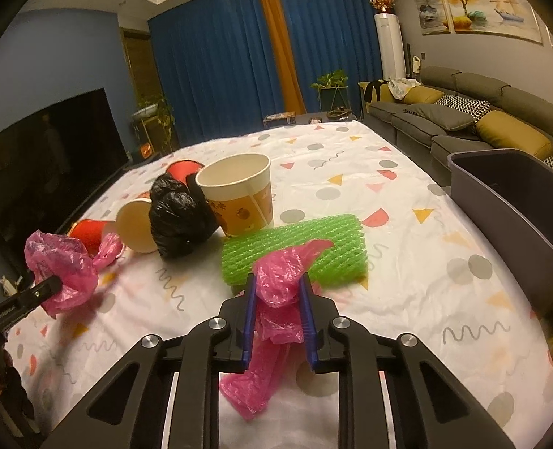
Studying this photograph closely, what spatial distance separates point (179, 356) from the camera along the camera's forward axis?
6.2 centimetres

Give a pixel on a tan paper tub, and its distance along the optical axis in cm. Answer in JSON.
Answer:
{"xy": [239, 197], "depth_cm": 18.7}

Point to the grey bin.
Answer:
(510,193)

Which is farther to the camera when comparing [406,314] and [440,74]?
[440,74]

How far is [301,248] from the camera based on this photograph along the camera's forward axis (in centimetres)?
13.2

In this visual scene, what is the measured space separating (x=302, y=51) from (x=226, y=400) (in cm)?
346.9

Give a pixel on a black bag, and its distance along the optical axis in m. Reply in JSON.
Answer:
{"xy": [181, 218], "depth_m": 0.204}

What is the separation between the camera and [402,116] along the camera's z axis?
1572 mm

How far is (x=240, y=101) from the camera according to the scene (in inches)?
113.47

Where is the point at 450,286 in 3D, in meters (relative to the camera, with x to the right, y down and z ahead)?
(0.149, 0.053, 0.143)

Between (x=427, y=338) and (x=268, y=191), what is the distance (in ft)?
0.603

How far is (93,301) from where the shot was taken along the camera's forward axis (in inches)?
7.88

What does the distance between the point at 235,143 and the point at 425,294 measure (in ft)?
1.786

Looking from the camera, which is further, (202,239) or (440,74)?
(440,74)

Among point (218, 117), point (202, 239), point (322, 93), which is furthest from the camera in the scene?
point (218, 117)

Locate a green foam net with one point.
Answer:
[296,240]

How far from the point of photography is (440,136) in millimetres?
1132

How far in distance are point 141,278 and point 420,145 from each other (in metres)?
1.824

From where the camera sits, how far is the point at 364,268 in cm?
17.4

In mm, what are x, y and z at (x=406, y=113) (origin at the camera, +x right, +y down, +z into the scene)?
(1155, -993, 1575)

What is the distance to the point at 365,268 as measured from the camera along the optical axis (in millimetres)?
176
